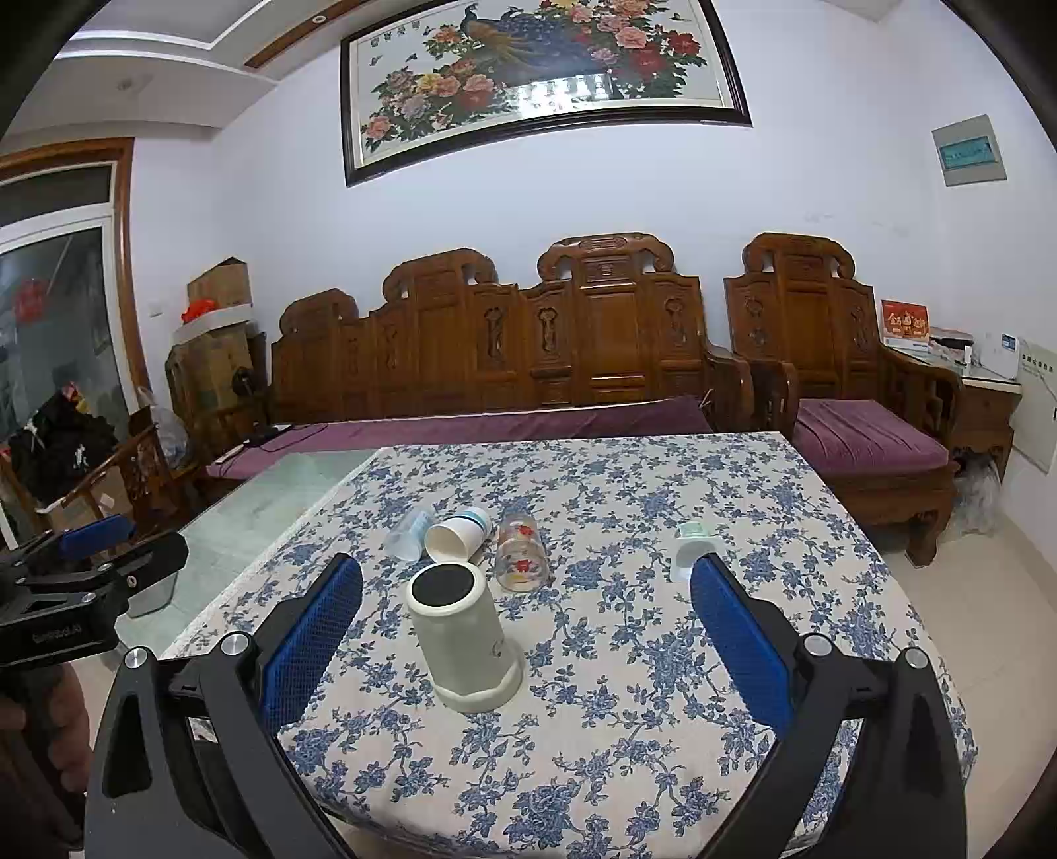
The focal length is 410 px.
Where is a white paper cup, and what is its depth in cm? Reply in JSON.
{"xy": [460, 535], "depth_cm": 51.9}
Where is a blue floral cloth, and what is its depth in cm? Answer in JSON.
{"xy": [625, 744], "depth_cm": 27.2}
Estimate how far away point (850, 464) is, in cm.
80.7
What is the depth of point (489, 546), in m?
0.584
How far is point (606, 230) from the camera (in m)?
1.406
